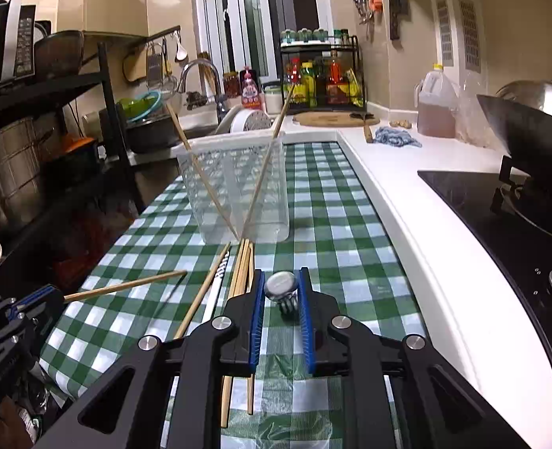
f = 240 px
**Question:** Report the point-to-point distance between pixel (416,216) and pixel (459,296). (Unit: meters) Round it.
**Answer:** Approximately 0.14m

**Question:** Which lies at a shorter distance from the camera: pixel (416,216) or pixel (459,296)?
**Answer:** Pixel (459,296)

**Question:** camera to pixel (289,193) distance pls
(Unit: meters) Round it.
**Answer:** Approximately 0.49m

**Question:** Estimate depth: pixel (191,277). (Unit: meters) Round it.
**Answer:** Approximately 0.32m

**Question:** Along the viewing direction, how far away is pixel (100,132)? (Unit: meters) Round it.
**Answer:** Approximately 0.98m

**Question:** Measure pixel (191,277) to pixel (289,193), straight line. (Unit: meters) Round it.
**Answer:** Approximately 0.26m

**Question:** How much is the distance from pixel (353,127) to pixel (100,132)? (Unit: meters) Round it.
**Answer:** Approximately 1.23m

